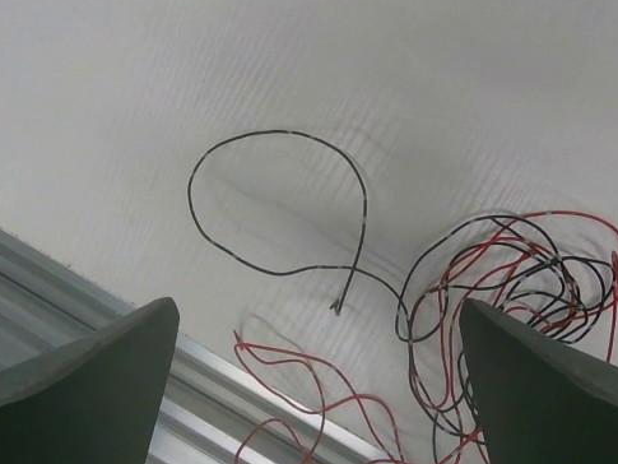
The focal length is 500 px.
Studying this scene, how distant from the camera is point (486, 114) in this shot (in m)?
0.24

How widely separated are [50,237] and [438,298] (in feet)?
0.74

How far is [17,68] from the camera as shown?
0.29 metres

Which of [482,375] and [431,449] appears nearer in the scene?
[482,375]

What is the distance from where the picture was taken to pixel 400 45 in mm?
248

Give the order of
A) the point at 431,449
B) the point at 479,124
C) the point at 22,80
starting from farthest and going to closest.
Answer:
the point at 22,80 > the point at 431,449 > the point at 479,124

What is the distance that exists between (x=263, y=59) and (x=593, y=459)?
233 mm

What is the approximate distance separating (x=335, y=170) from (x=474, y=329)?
0.14 metres

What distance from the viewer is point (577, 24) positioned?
0.23 meters

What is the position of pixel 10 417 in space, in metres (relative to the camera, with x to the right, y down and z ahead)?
(-0.044, 0.027, 0.072)

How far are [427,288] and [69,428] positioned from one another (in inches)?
7.84

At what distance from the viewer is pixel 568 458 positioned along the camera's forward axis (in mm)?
83

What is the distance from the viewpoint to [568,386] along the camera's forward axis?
0.274ft

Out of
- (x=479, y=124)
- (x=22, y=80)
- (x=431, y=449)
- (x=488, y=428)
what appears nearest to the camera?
(x=488, y=428)

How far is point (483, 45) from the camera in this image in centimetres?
24.0

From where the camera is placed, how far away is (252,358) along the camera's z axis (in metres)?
0.28

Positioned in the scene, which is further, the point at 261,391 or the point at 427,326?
the point at 261,391

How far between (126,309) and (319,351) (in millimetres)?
116

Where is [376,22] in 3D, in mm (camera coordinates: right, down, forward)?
(33, -103, 248)

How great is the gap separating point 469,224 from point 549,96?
0.233ft

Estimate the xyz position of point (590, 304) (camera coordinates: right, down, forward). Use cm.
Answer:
(14.1, 3.6, 24.2)

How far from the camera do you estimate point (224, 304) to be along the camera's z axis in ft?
0.92

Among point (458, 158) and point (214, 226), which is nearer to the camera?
point (458, 158)
